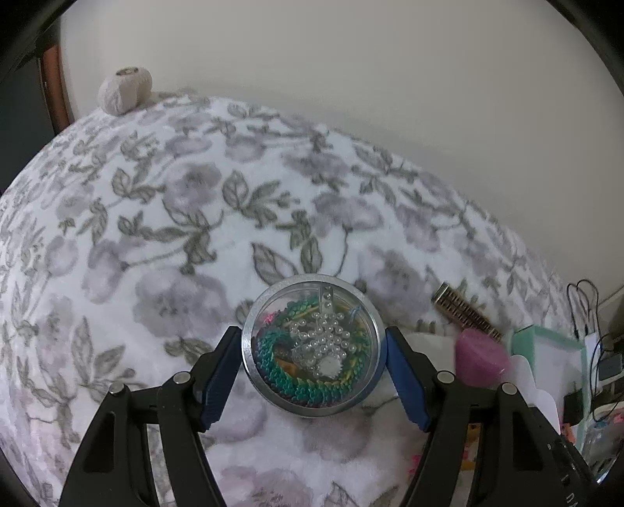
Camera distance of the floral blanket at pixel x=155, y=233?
17.1 centimeters
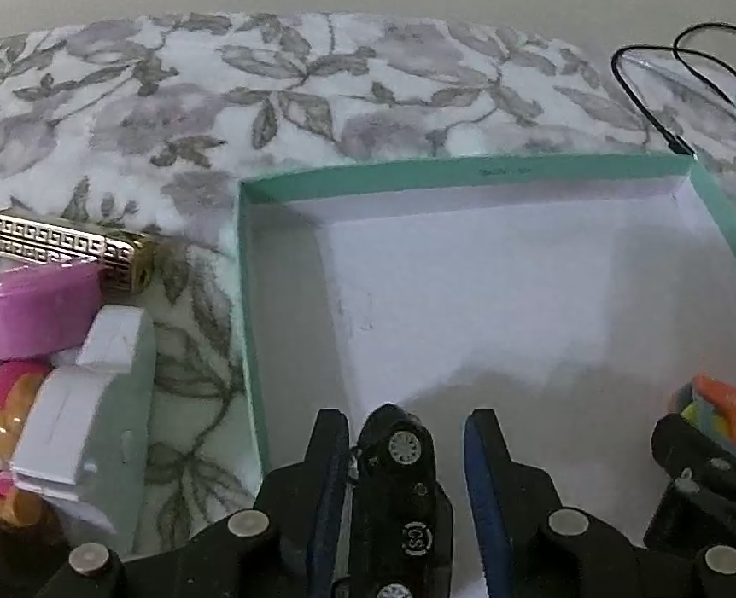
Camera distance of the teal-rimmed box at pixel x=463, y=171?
21.4 centimeters
